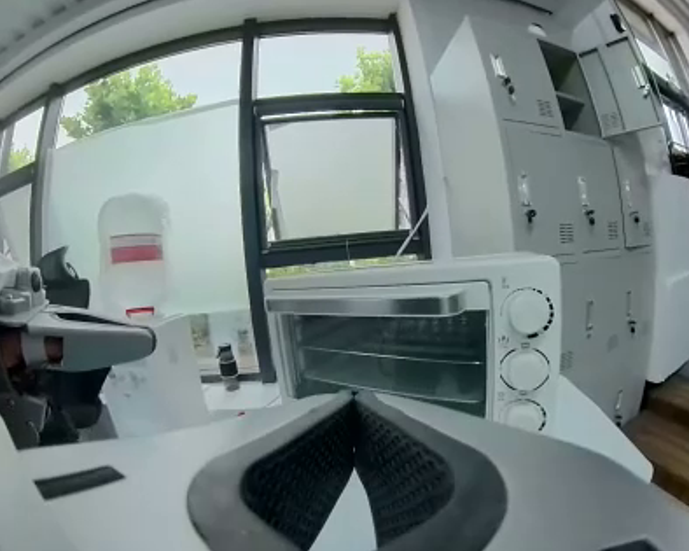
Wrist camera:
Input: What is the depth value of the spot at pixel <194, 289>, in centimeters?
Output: 140.6
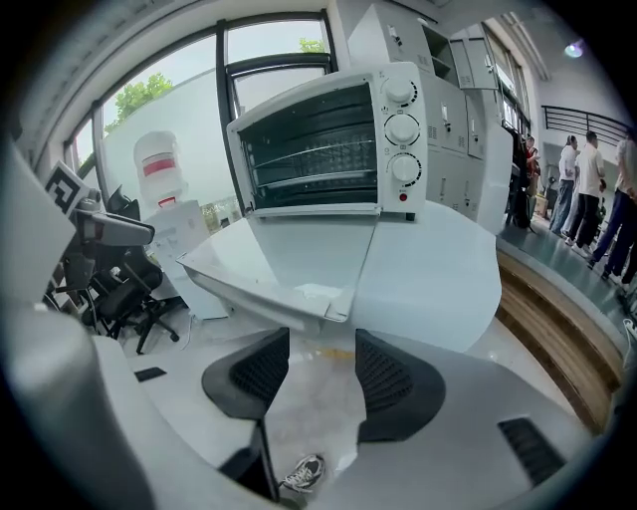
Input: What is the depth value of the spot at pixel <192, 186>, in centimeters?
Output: 104.2
